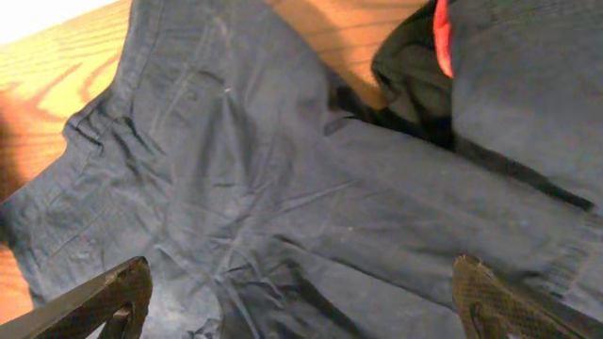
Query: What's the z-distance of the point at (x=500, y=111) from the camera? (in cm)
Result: 22.5 cm
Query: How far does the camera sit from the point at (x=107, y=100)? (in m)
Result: 0.374 m
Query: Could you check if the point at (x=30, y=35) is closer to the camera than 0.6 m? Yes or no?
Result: yes
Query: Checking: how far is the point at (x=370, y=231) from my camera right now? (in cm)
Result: 28.6 cm
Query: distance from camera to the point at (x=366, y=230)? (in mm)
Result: 287 mm
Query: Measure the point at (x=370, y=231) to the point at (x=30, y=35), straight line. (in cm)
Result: 51.1 cm
